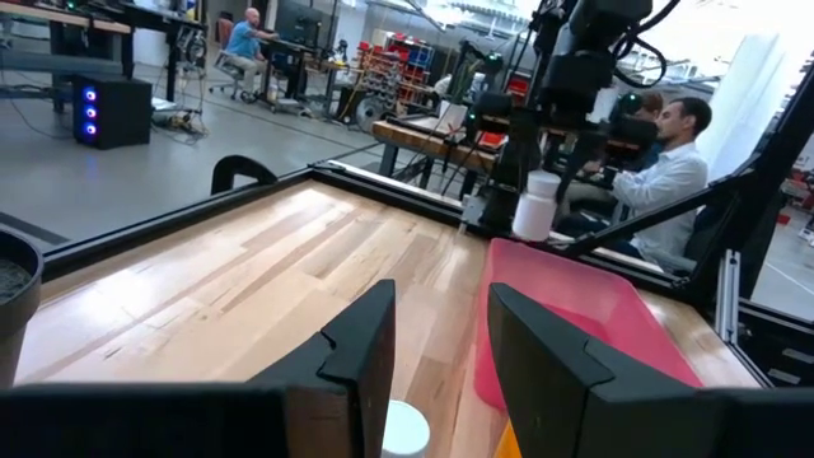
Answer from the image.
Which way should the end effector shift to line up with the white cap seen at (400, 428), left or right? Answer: Left
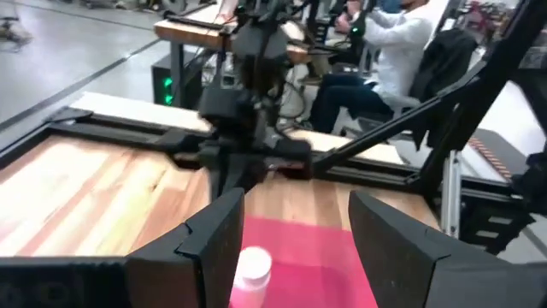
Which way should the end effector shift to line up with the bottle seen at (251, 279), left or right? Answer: Left
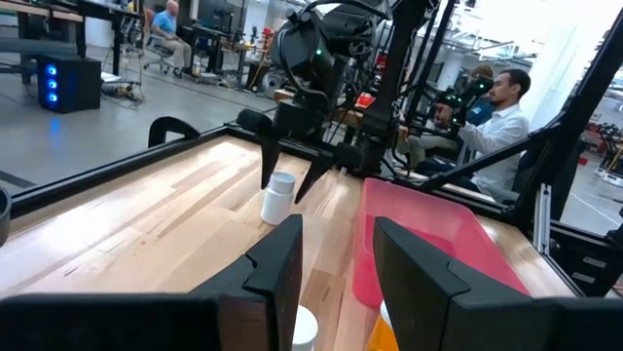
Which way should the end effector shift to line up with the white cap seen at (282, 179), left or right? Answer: Left
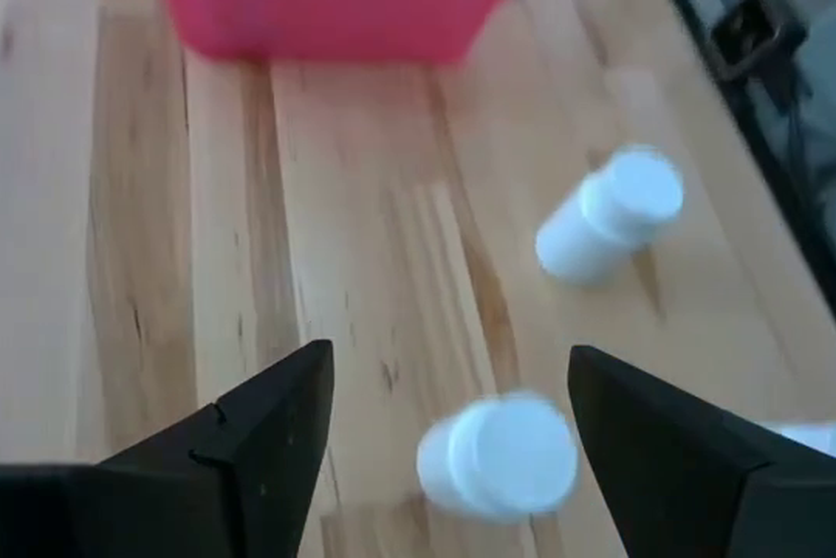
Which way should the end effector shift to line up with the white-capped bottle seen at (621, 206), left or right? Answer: Right
